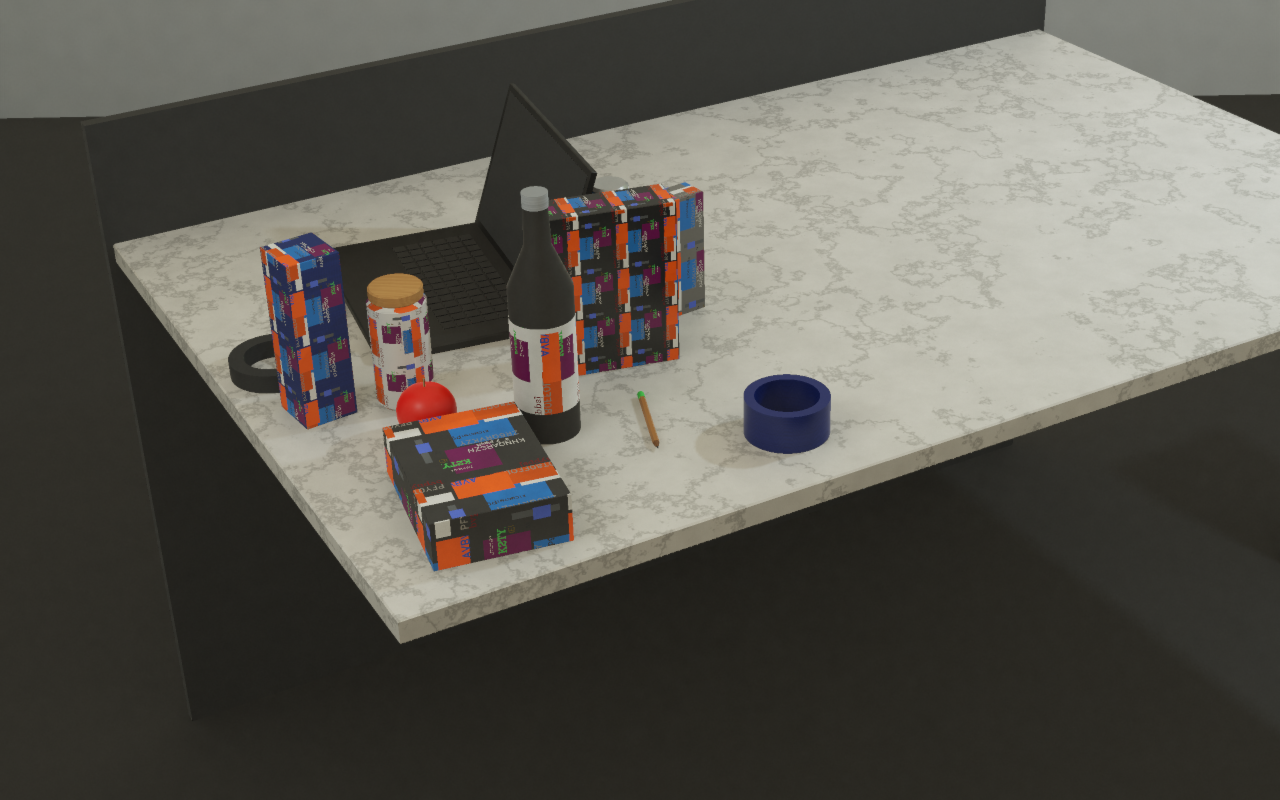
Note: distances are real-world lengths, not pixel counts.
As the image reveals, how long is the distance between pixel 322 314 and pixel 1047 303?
0.936m

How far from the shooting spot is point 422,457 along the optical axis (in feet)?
6.996

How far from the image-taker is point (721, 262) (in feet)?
8.758

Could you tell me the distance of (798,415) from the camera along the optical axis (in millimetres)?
2210

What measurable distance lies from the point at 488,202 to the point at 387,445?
0.648m

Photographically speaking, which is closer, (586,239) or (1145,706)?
(586,239)

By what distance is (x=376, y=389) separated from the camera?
234.3 centimetres

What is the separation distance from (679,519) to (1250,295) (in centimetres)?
89.7

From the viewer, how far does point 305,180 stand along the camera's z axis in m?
2.883

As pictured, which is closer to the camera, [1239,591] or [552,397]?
[552,397]

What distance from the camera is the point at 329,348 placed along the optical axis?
7.485 ft

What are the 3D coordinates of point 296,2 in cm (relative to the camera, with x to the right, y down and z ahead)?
(-94.6, -109.5, 539.7)

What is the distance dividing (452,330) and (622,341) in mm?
238

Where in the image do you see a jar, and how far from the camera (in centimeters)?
(398,335), 228.3 centimeters

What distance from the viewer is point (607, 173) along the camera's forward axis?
2.947 meters

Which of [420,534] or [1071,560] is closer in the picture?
[420,534]

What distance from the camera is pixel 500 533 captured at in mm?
2053

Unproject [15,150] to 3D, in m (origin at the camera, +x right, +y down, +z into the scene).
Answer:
(-1.713, -0.684, 5.374)
